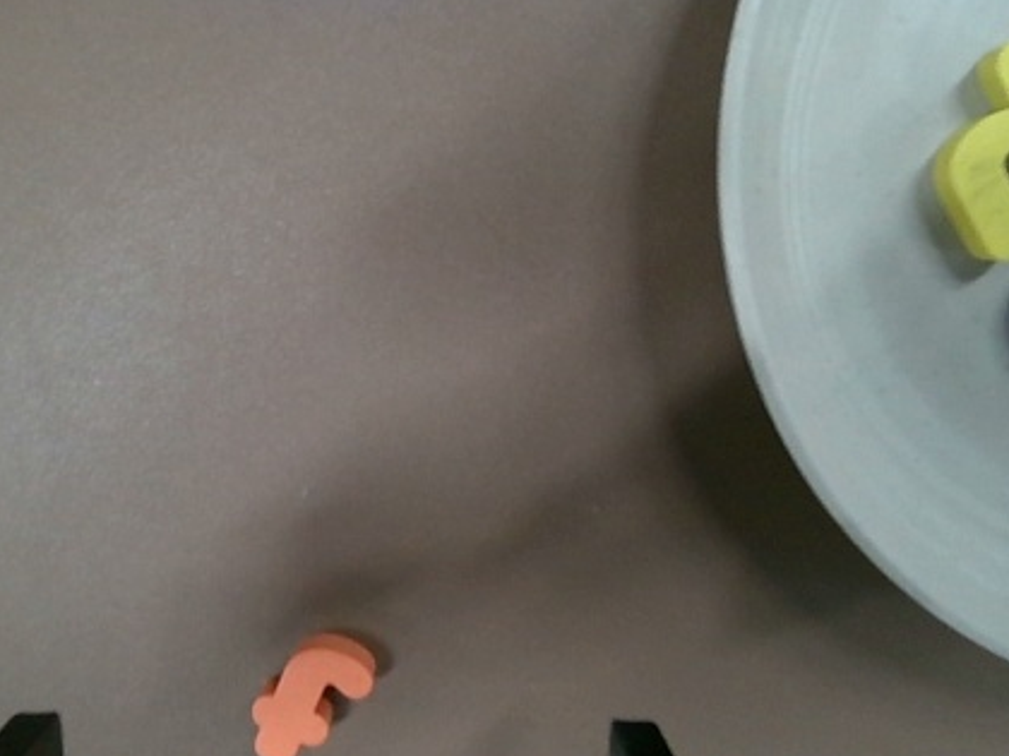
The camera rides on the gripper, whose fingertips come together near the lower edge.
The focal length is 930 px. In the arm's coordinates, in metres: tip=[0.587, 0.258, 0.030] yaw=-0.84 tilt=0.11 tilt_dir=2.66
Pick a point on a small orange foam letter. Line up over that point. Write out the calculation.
Small orange foam letter: at (294, 716)
Spot straight below the gripper: (366, 668)
Offset right in the image ≈ -0.016 m
Offset up in the image ≈ -0.011 m
Image right, in the arm's axes = (cos(yaw), sin(yaw)) = (cos(-0.84), sin(-0.84)) = (0.667, -0.745)
Image up, in the arm's axes = (-sin(yaw), cos(yaw)) = (0.745, 0.667)
Move = offset right × image right + offset up × image up = -0.016 × (0.667, -0.745) + (-0.011) × (0.745, 0.667) = (-0.019, 0.005) m
New position = tip + move = (0.587, 0.258) + (-0.019, 0.005) = (0.568, 0.263) m
Distance to move = √((-0.019)² + 0.005²) = 0.01965 m
Lined up already (within 0.02 m)? 0.01965 < 0.02, so yes
